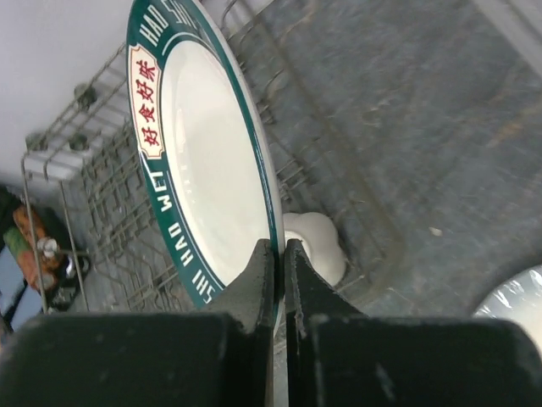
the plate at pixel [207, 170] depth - 210 millimeters.
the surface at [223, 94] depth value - 174 millimeters.
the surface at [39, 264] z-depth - 602 millimeters.
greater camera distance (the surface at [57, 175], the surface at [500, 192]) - The surface at [57, 175].
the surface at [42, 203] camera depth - 684 millimeters.
